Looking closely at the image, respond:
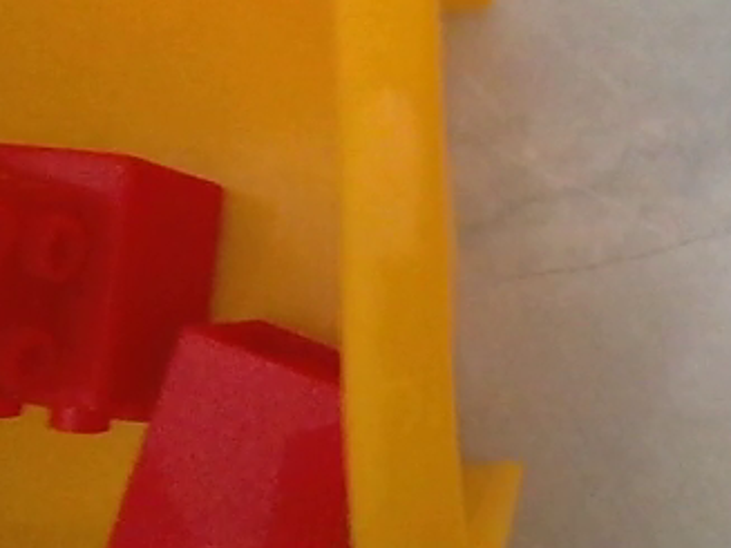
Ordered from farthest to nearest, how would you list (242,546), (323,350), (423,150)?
(323,350), (242,546), (423,150)

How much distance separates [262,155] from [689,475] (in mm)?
95

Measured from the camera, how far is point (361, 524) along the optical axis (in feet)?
0.26

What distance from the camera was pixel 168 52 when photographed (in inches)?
6.60

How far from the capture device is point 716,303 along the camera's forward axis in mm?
146

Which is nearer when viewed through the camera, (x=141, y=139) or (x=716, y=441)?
(x=716, y=441)

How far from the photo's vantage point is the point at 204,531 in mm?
129

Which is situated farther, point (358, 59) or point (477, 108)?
point (477, 108)

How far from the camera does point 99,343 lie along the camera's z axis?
13.2 centimetres

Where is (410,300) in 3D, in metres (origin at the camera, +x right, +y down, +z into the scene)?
(0.004, 0.002, 0.080)

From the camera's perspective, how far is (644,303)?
0.15 meters

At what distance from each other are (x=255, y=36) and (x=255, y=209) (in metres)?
0.03

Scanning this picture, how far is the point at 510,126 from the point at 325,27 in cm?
3.8

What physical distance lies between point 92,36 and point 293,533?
10.2cm

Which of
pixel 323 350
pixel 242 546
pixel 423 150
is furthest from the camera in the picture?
pixel 323 350

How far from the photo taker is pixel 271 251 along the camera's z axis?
16.2cm

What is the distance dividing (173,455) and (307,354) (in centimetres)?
2.5

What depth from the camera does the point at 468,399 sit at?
6.15 inches

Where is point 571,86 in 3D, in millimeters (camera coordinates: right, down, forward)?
(37, -33, 153)

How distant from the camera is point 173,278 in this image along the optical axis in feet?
0.49

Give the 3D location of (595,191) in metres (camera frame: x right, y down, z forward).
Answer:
(0.041, -0.015, 0.152)

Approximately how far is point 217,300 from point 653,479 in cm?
8.4

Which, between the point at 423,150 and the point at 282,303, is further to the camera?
the point at 282,303
